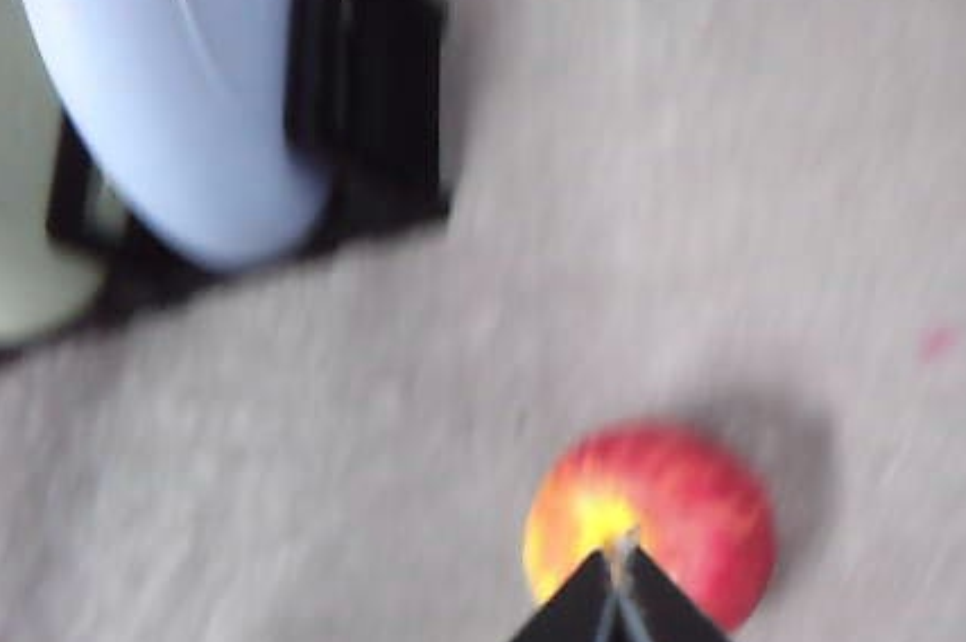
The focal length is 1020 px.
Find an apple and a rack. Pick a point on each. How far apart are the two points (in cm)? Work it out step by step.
Apple: pixel (661, 514), depth ≈ 28.7 cm
Rack: pixel (367, 66), depth ≈ 42.4 cm
Difference across the image ≈ 20.5 cm
Depth difference = 42.4 − 28.7 = 13.7 cm
Straight-line distance = √(difference across the image² + depth difference²) = √(20.5² + 13.7²) = 24.7 cm
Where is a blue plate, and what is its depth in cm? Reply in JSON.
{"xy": [164, 44], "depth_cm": 32.0}
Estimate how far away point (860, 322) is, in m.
0.340
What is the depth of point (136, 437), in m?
0.517
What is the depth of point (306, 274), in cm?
48.5
